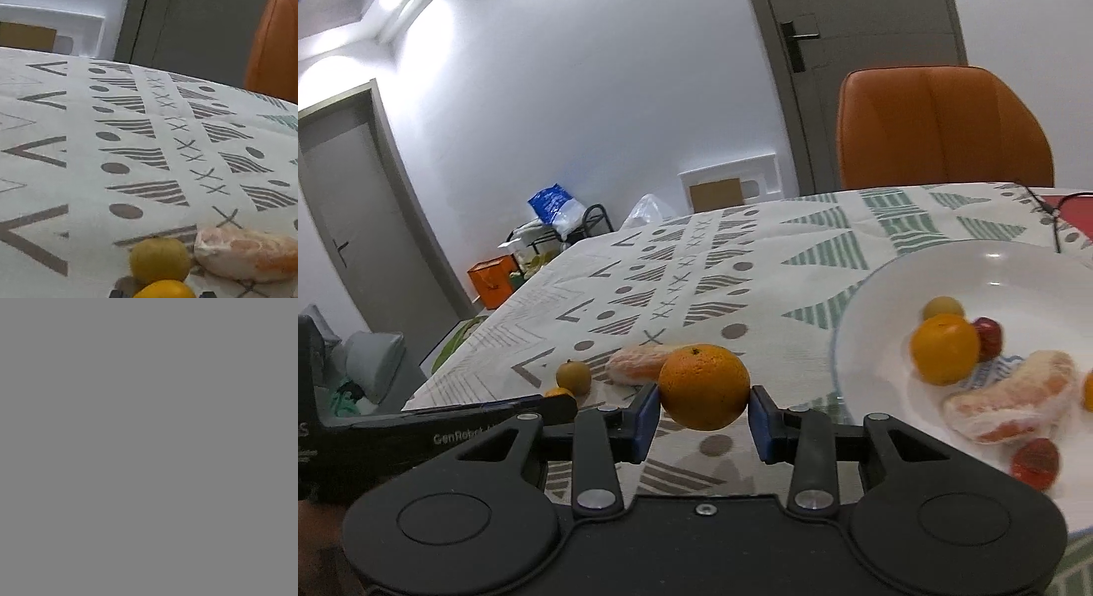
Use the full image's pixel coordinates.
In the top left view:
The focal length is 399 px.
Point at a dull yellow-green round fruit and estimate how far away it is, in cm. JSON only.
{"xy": [159, 260], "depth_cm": 17.4}
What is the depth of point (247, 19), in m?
1.510
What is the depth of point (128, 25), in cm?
147.4
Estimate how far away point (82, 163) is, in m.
0.245
